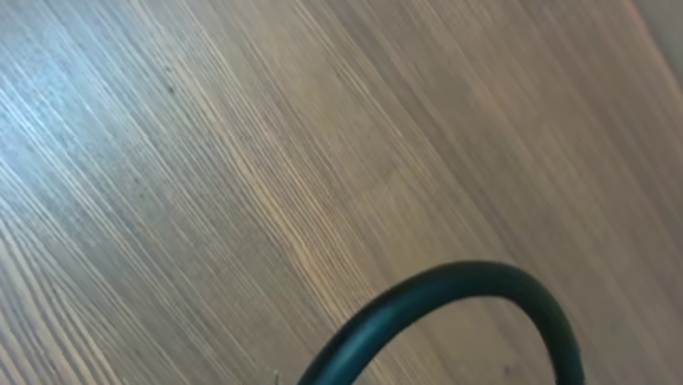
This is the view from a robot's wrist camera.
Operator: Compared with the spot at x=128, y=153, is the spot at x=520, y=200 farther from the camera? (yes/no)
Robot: yes
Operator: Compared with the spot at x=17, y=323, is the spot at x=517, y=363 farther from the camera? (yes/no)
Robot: yes
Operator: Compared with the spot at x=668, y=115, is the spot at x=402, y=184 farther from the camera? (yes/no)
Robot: no
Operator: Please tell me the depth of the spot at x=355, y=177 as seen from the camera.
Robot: 14.5 inches
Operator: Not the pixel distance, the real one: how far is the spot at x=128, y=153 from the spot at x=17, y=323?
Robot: 4.4 inches
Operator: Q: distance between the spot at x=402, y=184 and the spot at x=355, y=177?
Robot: 1.4 inches
